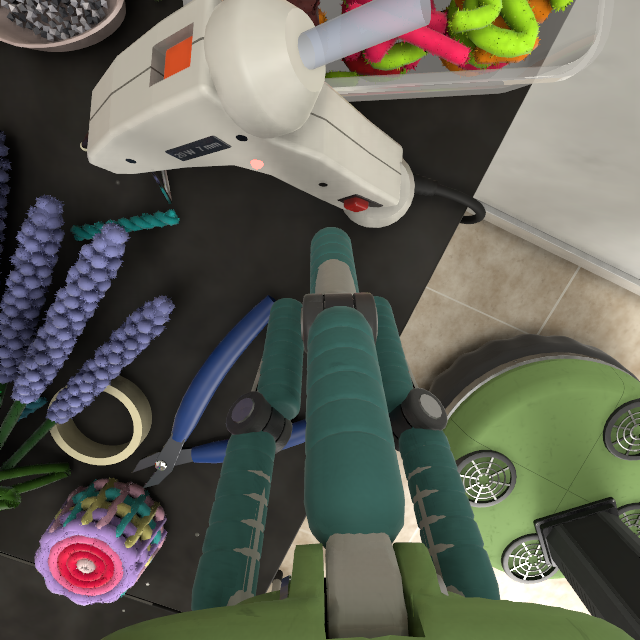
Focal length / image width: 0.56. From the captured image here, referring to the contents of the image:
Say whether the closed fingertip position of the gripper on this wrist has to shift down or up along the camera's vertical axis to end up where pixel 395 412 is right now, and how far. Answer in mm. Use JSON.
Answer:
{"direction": "down", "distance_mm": 31}

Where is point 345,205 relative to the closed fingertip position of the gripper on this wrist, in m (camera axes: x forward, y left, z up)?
(0.010, -0.006, 0.040)

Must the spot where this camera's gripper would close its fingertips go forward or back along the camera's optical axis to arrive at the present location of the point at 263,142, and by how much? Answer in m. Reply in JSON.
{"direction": "back", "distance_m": 0.029}

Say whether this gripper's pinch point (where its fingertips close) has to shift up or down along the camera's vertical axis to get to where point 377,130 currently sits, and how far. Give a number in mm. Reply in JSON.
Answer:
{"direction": "up", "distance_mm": 64}

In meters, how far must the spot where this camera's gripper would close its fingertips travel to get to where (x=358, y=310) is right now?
0.052

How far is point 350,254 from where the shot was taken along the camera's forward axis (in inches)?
4.44

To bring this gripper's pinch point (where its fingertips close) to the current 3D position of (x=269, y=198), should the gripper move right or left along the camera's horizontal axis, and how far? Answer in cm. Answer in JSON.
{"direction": "left", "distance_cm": 2.7}

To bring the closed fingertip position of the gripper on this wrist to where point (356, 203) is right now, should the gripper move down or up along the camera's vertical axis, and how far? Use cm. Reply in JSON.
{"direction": "up", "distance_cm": 4.0}

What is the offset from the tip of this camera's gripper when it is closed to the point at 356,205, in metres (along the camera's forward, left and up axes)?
(0.008, -0.010, 0.039)

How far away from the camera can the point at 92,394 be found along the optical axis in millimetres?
164

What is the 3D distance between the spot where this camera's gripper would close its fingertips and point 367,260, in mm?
51

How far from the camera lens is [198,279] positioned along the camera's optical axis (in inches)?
6.85

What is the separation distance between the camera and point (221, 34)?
7.7cm

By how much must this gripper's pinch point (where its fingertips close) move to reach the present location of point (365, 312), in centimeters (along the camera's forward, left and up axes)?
(-5.2, -0.5, -0.2)

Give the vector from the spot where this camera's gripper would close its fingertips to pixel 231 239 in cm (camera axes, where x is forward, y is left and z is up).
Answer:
(3.8, 4.5, 3.3)

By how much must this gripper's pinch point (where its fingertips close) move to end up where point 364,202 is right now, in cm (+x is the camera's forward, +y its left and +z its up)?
(0.9, -1.3, 4.1)

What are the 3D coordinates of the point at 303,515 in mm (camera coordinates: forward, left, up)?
(207, 9, -110)
